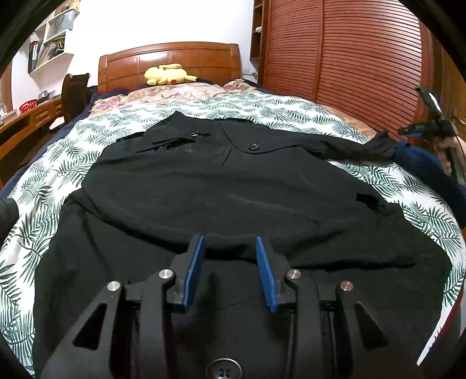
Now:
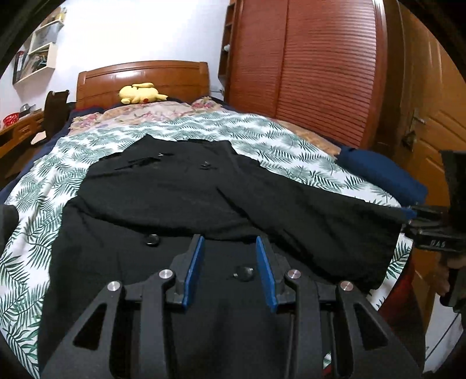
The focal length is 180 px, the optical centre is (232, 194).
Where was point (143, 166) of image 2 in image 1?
[172, 148]
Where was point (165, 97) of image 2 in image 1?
[194, 78]
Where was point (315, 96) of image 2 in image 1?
[360, 82]
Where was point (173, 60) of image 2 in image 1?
[202, 41]
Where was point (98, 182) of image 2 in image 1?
[110, 169]
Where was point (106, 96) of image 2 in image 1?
[130, 78]
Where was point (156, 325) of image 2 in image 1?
on the gripper
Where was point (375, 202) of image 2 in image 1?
[433, 209]
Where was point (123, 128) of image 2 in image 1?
[149, 108]
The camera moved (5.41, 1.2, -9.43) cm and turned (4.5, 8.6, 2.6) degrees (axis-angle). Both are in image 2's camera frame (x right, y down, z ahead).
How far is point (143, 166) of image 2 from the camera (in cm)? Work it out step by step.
Match in image 1: (172, 148)
Lens distortion: too large to triangulate
Depth ≈ 42.4 cm
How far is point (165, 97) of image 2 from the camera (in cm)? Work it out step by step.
Match in image 1: (194, 78)
Lens distortion: too large to triangulate
Depth ≈ 143.1 cm
